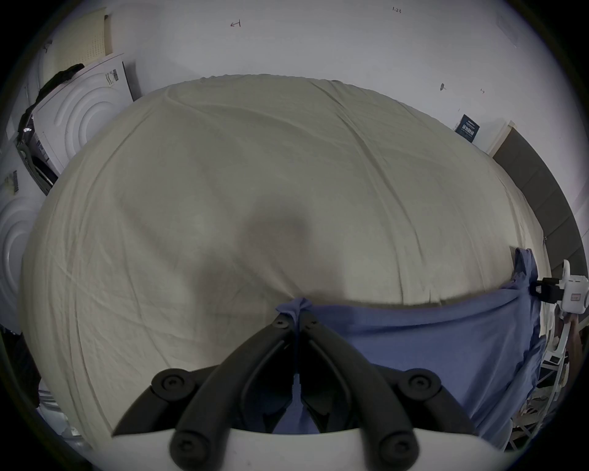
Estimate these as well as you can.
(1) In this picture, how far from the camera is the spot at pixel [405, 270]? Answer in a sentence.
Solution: The range from the camera to the spot at pixel [405, 270] is 5.1 in.
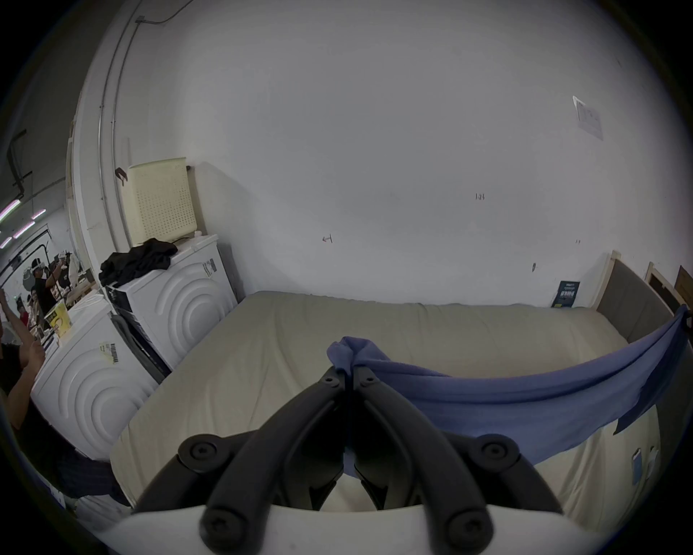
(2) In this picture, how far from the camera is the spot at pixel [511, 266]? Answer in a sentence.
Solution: The range from the camera to the spot at pixel [511, 266] is 28.3 in.
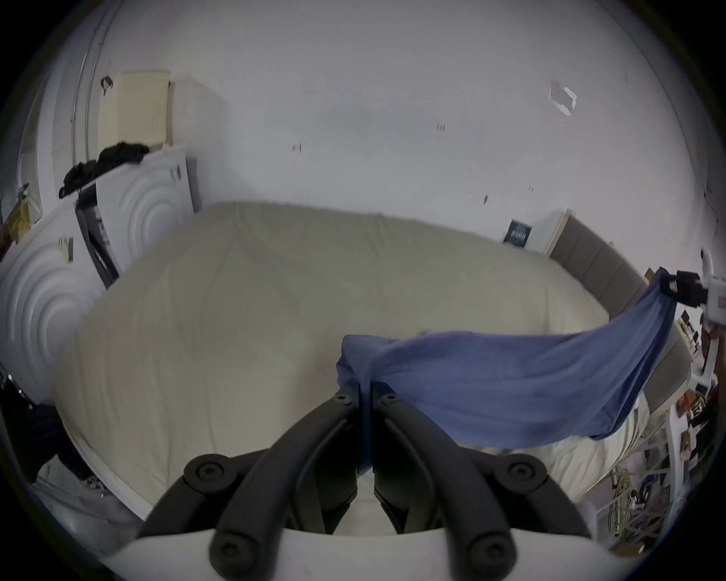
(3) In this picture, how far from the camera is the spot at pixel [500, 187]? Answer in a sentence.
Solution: The range from the camera to the spot at pixel [500, 187] is 35.2 in.
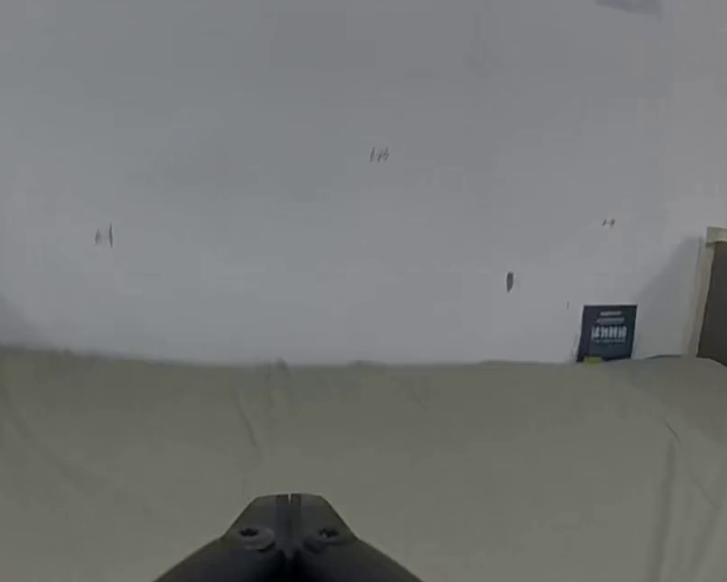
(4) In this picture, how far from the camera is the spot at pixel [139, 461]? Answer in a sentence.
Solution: The range from the camera to the spot at pixel [139, 461] is 26.3 in.
